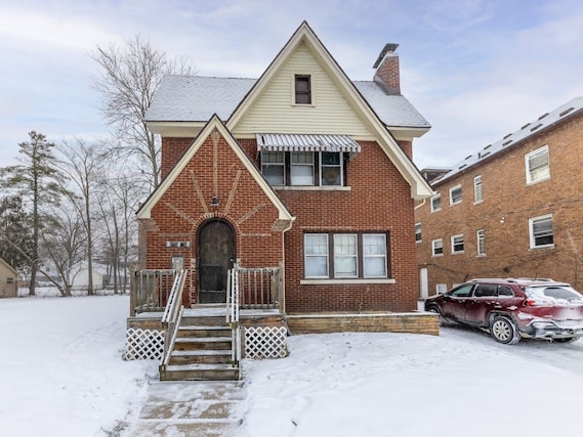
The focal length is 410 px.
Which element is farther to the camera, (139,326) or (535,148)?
(535,148)

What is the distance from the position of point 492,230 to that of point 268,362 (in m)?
17.0

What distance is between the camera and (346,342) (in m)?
10.1

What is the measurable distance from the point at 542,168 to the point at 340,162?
10.8 meters

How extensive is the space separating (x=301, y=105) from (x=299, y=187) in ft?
8.71

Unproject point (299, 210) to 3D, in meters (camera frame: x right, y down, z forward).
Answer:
(0.25, -0.26, 12.79)

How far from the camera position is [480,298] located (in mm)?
12272

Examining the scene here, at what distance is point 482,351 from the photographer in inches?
364

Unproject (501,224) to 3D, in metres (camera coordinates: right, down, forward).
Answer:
(10.49, 0.31, 20.75)

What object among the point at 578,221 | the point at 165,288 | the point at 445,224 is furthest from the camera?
the point at 445,224

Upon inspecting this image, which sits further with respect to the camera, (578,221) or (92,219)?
(92,219)

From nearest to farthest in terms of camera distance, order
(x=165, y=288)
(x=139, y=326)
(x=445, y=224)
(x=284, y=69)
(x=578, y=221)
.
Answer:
1. (x=139, y=326)
2. (x=165, y=288)
3. (x=284, y=69)
4. (x=578, y=221)
5. (x=445, y=224)

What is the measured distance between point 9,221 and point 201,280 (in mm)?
41954

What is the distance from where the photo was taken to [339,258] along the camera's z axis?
1292 centimetres

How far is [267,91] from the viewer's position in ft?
42.8

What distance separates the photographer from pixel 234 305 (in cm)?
852

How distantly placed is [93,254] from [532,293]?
56.6 m

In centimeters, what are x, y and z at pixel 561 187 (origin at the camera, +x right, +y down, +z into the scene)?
(1110, -126, 1709)

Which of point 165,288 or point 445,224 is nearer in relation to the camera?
point 165,288

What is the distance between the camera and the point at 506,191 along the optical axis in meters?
20.4

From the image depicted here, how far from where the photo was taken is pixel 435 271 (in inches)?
1074

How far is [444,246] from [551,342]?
1513cm

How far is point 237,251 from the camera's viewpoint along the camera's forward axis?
1081 centimetres
